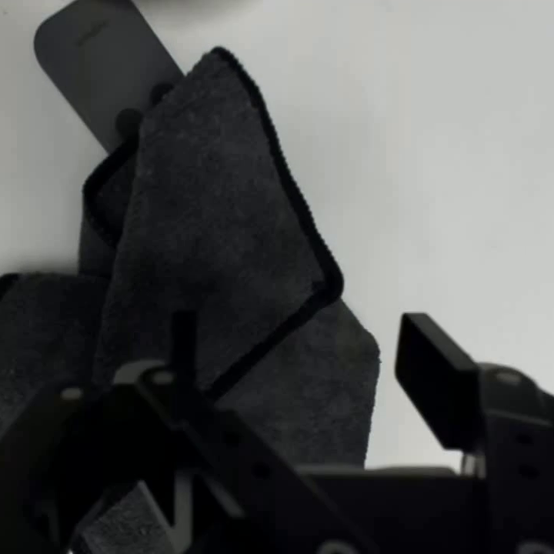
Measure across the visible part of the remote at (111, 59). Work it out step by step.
True span ≈ 4.7 cm
Edges: (64, 96), (151, 29)
Apparent span = √((151 − 64)² + (96 − 29)²) = 110 px
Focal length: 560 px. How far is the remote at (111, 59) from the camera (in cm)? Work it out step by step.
Depth = focal length × true span / apparent span = 560 × 4.7 / 110 = 23.9 cm
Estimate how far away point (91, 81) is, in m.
0.224
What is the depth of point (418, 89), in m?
0.289
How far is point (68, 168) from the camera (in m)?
0.228
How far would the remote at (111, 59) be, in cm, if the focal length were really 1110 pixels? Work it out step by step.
Depth = focal length × true span / apparent span = 1110 × 4.7 / 110 = 47.4 cm
